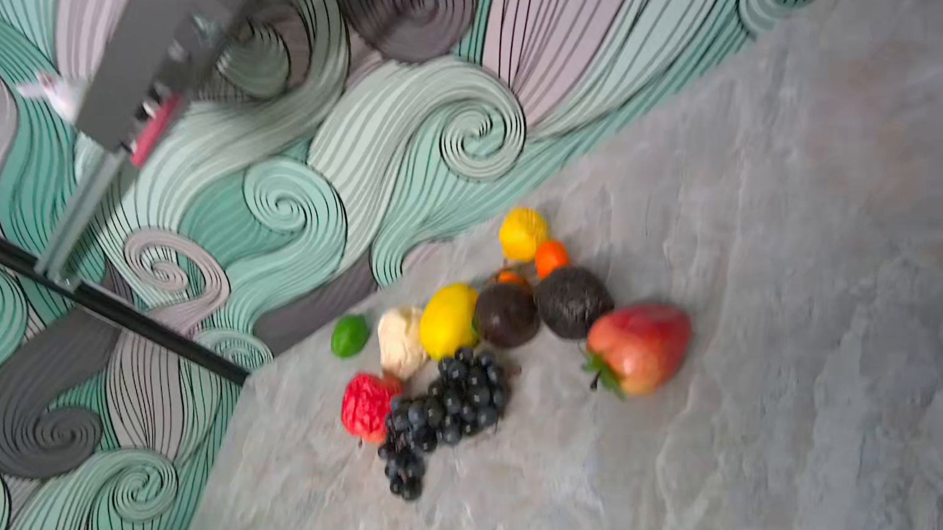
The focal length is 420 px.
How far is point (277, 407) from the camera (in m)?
0.723
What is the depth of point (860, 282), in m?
0.253
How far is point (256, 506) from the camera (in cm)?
59.7
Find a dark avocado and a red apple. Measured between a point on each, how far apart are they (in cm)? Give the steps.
Dark avocado: at (571, 293), depth ≈ 33.7 cm
Red apple: at (637, 340), depth ≈ 28.2 cm
Difference in the image plane ≈ 4.2 cm
Depth difference = 33.7 - 28.2 = 5.5 cm
Total distance = √(difference in the image plane² + depth difference²) = √(4.2² + 5.5²) = 6.9 cm
